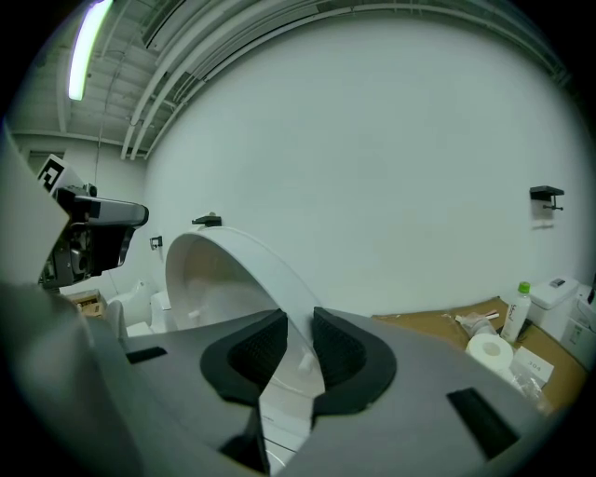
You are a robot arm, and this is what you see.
In camera coordinates, point [388, 172] has a depth of 39.6 cm.
Of point [343, 162] and point [226, 226], the shallower in depth is point [343, 162].
From the lens, point [398, 279] is about 41.1 cm away.
Of point [181, 200] and point [394, 315], the one sitting further away is point [181, 200].
The picture puts point [318, 116] at a depth of 46.5 cm.
The distance separating point [398, 279] and point [318, 116] is roughly 68.9 cm.
The real-world distance between point [181, 200] and point [226, 226] is approximately 63.9 cm.
The distance separating point [388, 172] and point [343, 162] is roughly 16.1 cm.
